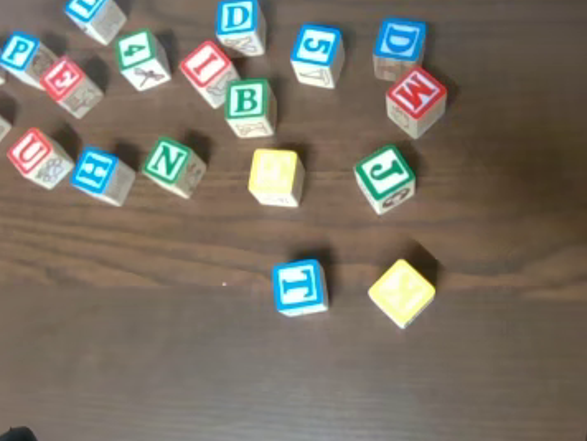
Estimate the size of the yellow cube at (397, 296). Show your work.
Physical size ≈ 3.2 cm
Opposite edges: (383, 311), (421, 274)
Size in pixels = √((421 − 383)² + (311 − 274)²) = 53 px
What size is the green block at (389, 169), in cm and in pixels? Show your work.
Physical size ≈ 3.0 cm
Opposite edges: (365, 184), (404, 160)
Size in pixels = √((404 − 365)² + (184 − 160)²) = 46 px
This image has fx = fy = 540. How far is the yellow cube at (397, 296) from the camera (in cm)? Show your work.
Distance = focal length × physical size ÷ size in pixels = 540 × 3.2 ÷ 53 = 32.6 cm
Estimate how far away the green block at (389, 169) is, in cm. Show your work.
Distance = focal length × physical size ÷ size in pixels = 540 × 3.0 ÷ 46 = 35.2 cm
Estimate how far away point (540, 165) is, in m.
0.358
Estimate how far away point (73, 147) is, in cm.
43.4
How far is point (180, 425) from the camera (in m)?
0.369
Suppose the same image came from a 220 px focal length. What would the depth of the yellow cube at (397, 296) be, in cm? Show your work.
Distance = focal length × physical size ÷ size in pixels = 220 × 3.2 ÷ 53 = 13.3 cm
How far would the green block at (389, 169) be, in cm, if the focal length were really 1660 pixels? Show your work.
Distance = focal length × physical size ÷ size in pixels = 1660 × 3.0 ÷ 46 = 108.3 cm
